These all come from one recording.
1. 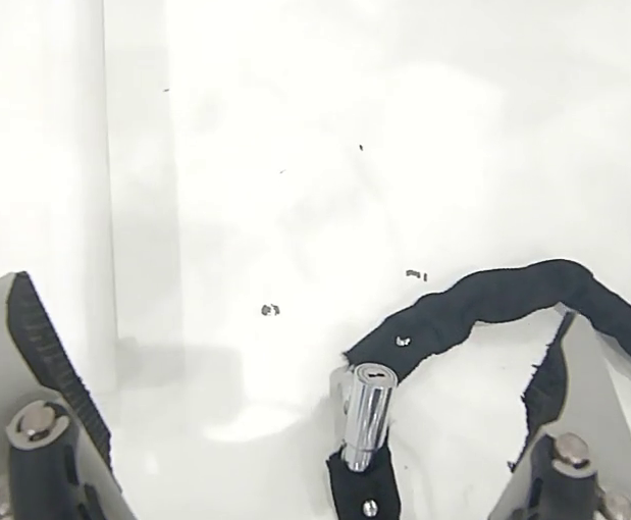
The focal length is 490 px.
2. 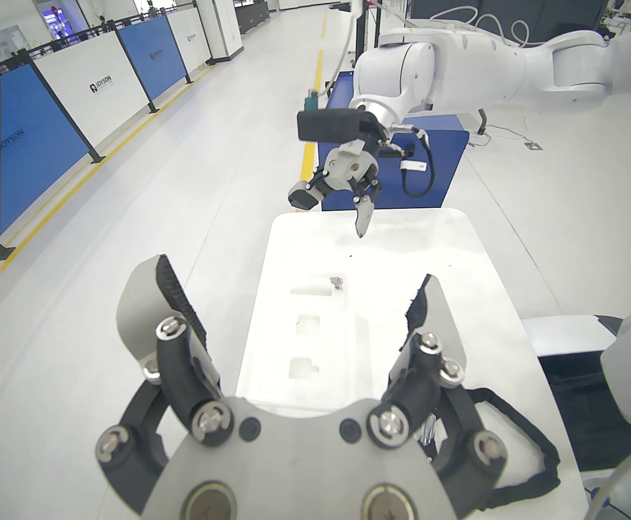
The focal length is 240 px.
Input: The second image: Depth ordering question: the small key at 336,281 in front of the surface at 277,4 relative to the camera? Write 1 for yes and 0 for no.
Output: 1
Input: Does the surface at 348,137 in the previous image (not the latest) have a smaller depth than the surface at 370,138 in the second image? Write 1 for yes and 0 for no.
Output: 1
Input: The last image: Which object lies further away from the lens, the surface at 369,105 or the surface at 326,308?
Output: surface at 326,308
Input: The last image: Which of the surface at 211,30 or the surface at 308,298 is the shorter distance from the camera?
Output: surface at 308,298
